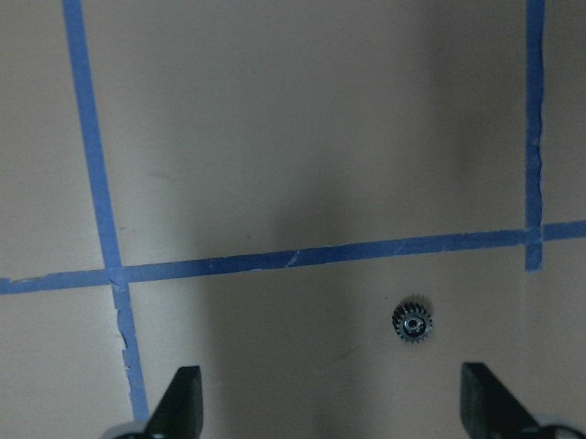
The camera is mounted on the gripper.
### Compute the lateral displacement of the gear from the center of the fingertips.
56 millimetres right

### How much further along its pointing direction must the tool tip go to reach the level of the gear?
91 millimetres

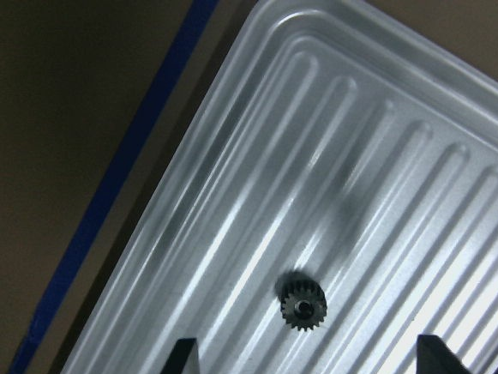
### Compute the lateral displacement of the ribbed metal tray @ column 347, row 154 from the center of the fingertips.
22 millimetres right

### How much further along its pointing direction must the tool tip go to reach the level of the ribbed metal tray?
36 millimetres

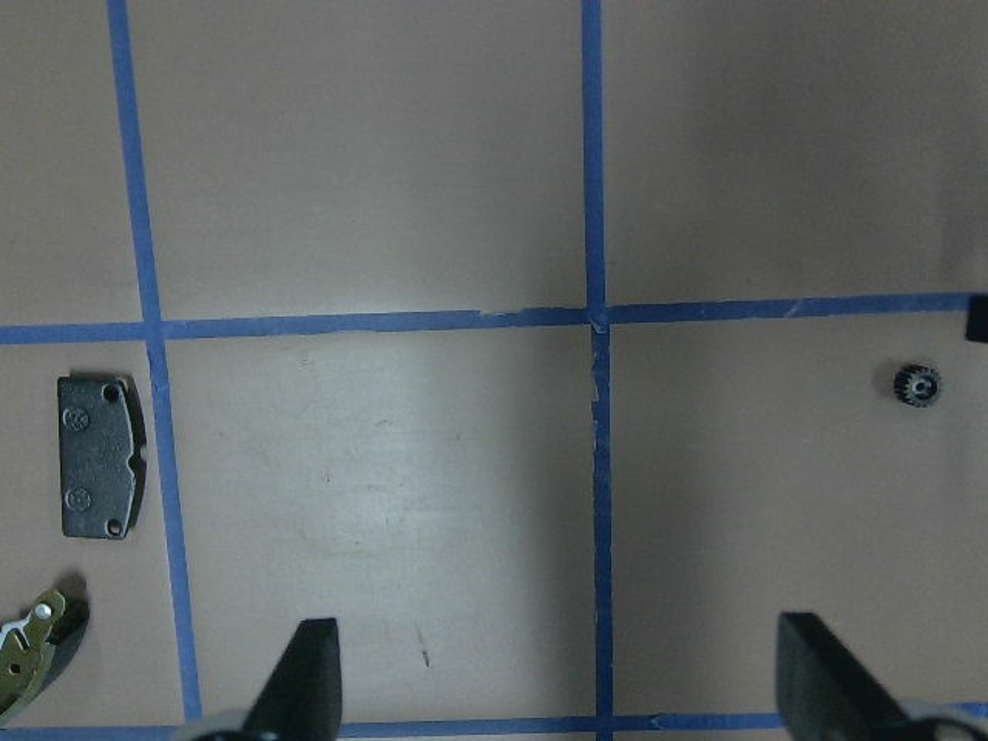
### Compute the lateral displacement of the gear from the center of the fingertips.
210 millimetres right

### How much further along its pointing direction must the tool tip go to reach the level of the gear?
228 millimetres

